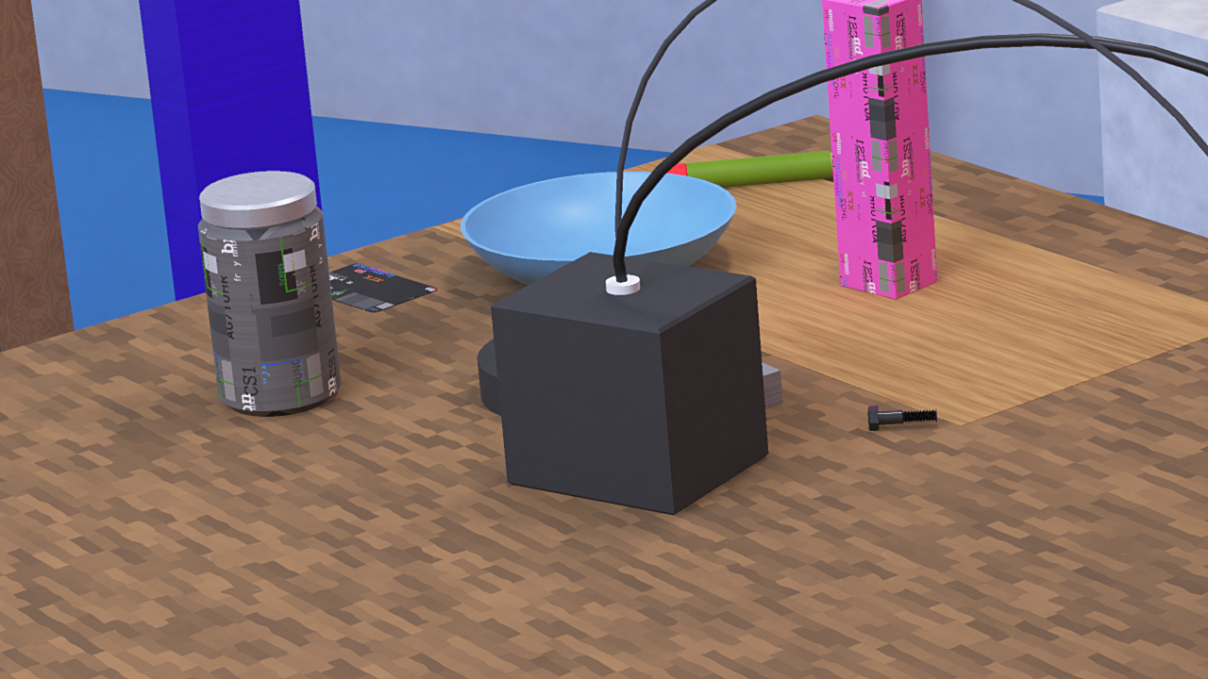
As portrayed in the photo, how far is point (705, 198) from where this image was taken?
270.3cm

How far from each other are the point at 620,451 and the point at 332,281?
462 mm

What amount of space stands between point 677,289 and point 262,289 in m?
0.278

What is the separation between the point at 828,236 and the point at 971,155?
8.905 feet

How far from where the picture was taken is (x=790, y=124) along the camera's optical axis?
2947 mm

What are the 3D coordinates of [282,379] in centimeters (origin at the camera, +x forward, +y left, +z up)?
(246.8, 18.9, -2.4)

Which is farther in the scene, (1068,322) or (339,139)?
(339,139)

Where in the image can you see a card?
(373, 288)

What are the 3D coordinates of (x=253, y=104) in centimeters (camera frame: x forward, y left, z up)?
(413.8, 34.6, 23.2)

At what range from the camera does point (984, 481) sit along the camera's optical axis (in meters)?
2.298

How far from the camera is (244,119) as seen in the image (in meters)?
4.136

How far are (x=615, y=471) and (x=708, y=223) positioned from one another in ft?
1.372

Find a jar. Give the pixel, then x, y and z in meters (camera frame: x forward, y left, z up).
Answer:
(268, 293), at (2.450, 0.196, 0.027)

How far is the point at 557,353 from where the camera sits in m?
2.296

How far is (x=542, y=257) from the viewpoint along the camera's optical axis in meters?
2.702

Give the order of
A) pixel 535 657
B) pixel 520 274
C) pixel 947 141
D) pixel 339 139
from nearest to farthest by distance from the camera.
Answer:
1. pixel 535 657
2. pixel 520 274
3. pixel 947 141
4. pixel 339 139

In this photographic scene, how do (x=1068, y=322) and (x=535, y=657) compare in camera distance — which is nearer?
(x=535, y=657)

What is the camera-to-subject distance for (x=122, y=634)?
7.204 ft

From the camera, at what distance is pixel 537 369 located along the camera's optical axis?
2308mm
